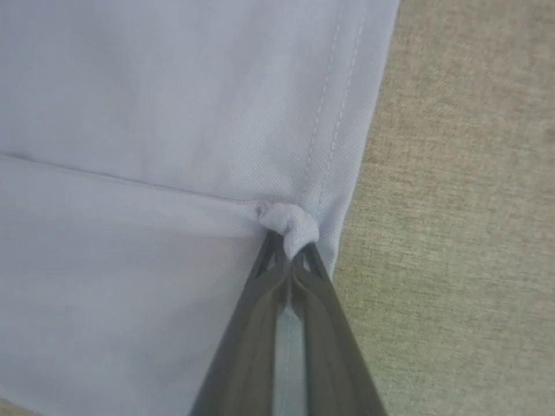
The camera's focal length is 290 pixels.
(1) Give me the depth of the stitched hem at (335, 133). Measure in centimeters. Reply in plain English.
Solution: In camera coordinates, the stitched hem at (335, 133) has a depth of 9.2 centimeters.
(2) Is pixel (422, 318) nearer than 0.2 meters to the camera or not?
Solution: Yep
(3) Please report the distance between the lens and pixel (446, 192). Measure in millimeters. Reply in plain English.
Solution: In camera coordinates, pixel (446, 192) has a depth of 92 millimeters.
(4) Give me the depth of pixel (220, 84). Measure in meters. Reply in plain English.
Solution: From the lens, pixel (220, 84) is about 0.092 meters away.
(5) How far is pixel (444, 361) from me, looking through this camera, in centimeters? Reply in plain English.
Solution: Pixel (444, 361) is at a depth of 10.5 centimeters.
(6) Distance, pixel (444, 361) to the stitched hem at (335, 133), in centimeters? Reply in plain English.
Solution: The segment joining pixel (444, 361) and the stitched hem at (335, 133) has a length of 9.4 centimeters.
